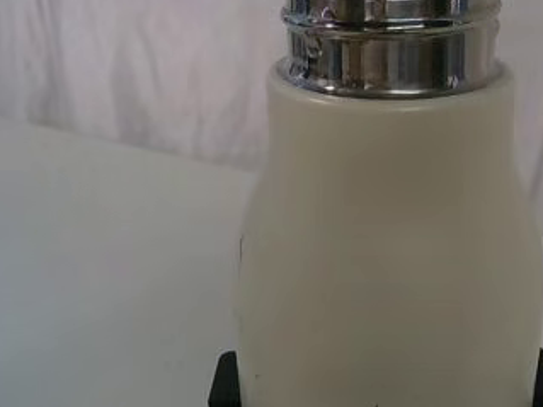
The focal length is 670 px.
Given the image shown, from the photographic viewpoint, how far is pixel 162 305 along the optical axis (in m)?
0.42

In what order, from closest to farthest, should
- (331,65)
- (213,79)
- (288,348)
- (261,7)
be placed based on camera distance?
(331,65)
(288,348)
(261,7)
(213,79)

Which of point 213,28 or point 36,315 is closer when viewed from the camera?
point 36,315

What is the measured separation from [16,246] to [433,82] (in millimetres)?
435

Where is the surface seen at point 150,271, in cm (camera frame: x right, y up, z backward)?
(-7.7, -4.3, -45.3)

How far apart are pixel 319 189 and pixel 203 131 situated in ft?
1.84

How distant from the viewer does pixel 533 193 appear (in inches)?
20.06

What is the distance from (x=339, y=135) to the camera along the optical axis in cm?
11.7

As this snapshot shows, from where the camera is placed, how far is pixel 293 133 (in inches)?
4.88

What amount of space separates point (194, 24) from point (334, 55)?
53.2 centimetres

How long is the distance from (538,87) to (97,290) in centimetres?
33.5

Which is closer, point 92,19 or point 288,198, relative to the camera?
point 288,198

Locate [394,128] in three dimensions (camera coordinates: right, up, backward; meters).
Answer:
(0.021, 0.013, -0.114)

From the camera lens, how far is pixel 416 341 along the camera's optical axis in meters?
0.13

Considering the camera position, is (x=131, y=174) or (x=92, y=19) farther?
(x=92, y=19)

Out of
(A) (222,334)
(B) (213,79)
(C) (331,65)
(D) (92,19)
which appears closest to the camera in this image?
(C) (331,65)

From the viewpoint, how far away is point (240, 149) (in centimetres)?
65.8

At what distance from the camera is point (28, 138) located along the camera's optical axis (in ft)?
2.22

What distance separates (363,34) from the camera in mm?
113

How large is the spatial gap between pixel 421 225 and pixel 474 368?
3.4 centimetres

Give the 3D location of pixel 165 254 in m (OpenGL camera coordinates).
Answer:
(-0.070, -0.034, -0.471)

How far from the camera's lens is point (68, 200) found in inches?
21.78

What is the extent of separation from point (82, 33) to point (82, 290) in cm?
36.0
